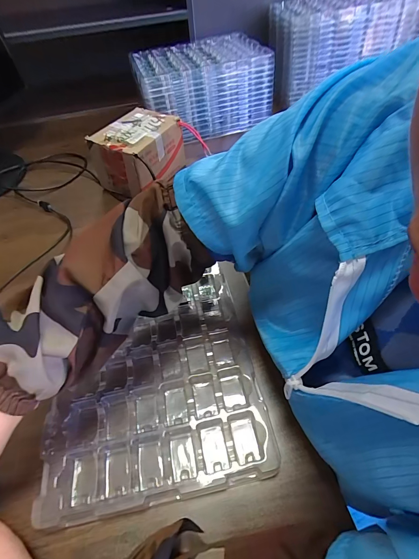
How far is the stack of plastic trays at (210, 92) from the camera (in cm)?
69.3
